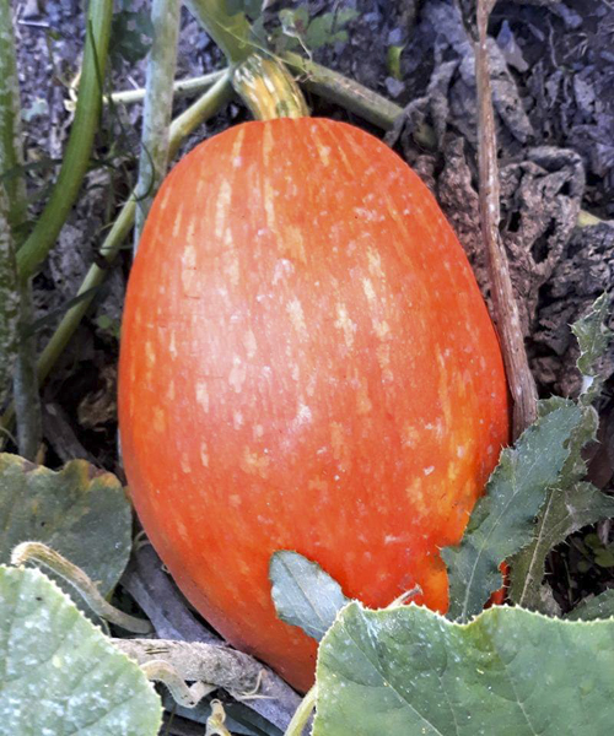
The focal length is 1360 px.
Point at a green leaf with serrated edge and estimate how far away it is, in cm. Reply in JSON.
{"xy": [509, 509], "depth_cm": 63.9}
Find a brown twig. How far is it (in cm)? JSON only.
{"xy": [193, 631], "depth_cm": 75.2}
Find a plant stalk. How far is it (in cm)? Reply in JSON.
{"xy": [27, 382], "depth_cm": 79.9}
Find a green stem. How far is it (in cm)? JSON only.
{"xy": [127, 223], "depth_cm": 84.2}
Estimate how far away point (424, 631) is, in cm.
54.8
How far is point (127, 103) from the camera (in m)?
0.878
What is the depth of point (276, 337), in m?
0.629
